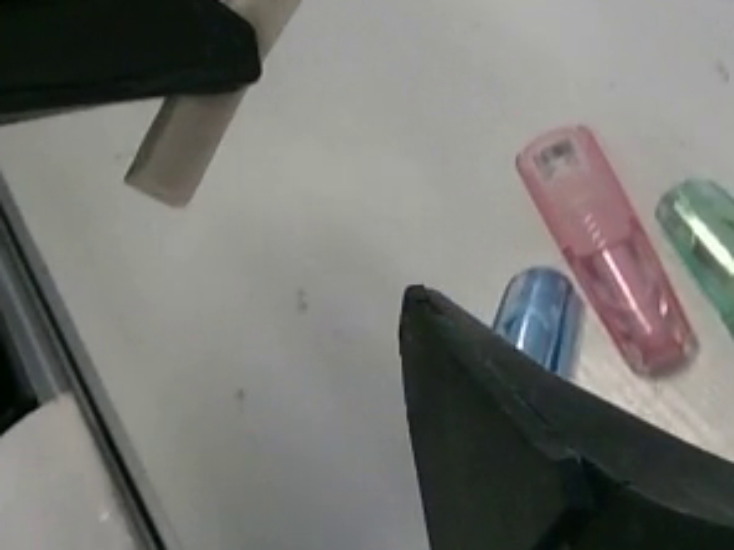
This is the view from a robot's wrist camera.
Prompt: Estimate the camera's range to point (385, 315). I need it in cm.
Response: 33.9 cm

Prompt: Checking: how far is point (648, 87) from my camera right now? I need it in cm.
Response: 33.7 cm

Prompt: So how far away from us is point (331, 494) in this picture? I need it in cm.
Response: 31.8 cm

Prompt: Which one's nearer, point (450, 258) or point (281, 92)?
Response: point (450, 258)

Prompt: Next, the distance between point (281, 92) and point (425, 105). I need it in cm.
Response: 6.8 cm

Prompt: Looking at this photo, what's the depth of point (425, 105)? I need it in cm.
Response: 37.3 cm

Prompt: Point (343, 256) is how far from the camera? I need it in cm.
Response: 35.8 cm

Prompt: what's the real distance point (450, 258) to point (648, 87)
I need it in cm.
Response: 8.7 cm

